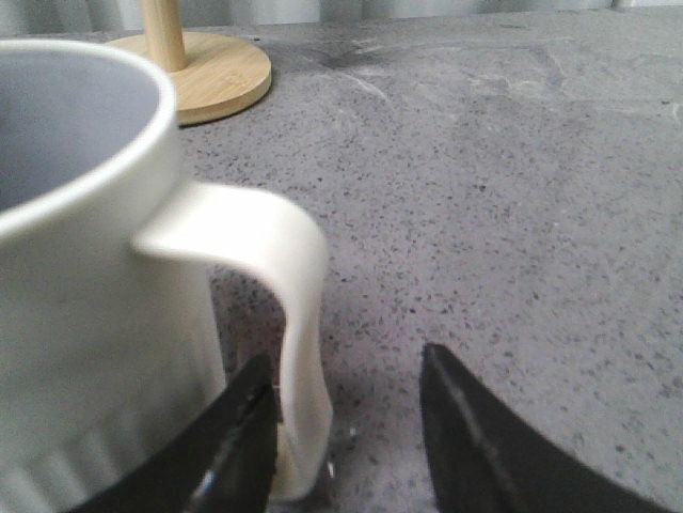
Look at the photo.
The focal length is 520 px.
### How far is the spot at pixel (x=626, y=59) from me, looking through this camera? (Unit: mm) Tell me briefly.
It's about 363 millimeters away.

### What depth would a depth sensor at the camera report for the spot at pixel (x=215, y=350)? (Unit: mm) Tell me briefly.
138 millimeters from the camera.

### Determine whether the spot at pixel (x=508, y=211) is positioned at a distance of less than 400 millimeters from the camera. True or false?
true

